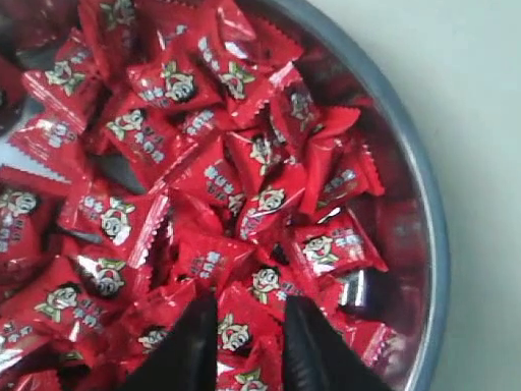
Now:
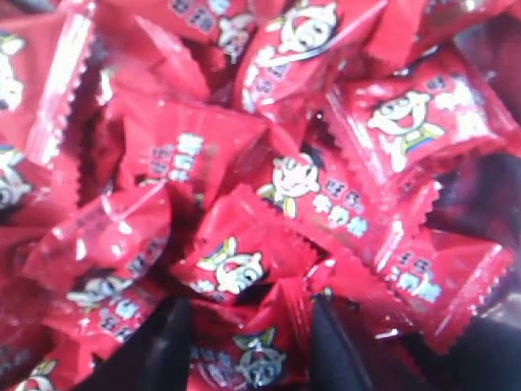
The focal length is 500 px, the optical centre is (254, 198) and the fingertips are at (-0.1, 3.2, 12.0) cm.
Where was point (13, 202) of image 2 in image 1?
[114, 291]
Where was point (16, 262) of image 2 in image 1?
[114, 322]
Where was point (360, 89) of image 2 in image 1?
[299, 232]
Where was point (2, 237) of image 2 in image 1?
[110, 308]
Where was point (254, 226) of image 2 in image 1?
[243, 307]
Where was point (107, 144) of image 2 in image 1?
[167, 258]
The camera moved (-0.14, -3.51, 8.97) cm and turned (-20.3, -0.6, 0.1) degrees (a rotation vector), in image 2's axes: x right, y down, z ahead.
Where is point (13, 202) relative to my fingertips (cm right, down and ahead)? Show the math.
Same point in image 1: (114, 291)
Lens distortion: small
Corrected for the turn = (114, 291) rotated by (20.3, 0.6, -0.1) degrees = (120, 112)
Shift in x = 120 - 13 = 107 px
Pixels from centre = 120 - 254 = -134 px
Depth = (focal length * move right - pixels from centre * move ahead) / shift = (500 * (-0.14) - (-134) * 8.97) / 107 = (-70 - (-1201.98)) / 107 = 1131.98 / 107 = 10.6 cm
Right of the camera = (x - centre x) * depth / focal length = (13 - 254) * 10.6 / 500 = -5.1 cm
Down from the camera = (y - centre y) * depth / focal length = (202 - 198) * 10.6 / 500 = 0.1 cm
Offset = (right, down, depth) - fingertips = (-5.1, 0.1, 10.6) - (-0.1, 3.2, 12.0) = (-5.0, -3.1, -1.4) cm
Between the fingers? no
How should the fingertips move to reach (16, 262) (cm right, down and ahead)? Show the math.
Same point in image 1: (114, 322)
Lens distortion: small
Corrected for the turn = (114, 322) rotated by (20.3, 0.6, -0.1) degrees = (123, 142)
Shift in y = 142 - 262 = -120 px
Pixels from centre = 142 - 198 = -56 px
Depth = (focal length * move down - pixels from centre * move ahead) / shift = (500 * (-3.51) - (-56) * 8.97) / (-120) = (-1755 - (-502.32)) / (-120) = -1252.68 / (-120) = 10.4 cm
Right of the camera = (x - centre x) * depth / focal length = (16 - 254) * 10.4 / 500 = -5.0 cm
Down from the camera = (y - centre y) * depth / focal length = (262 - 198) * 10.4 / 500 = 1.3 cm
Offset = (right, down, depth) - fingertips = (-5.0, 1.3, 10.4) - (-0.1, 3.2, 12.0) = (-4.9, -1.9, -1.6) cm
Between the fingers? no
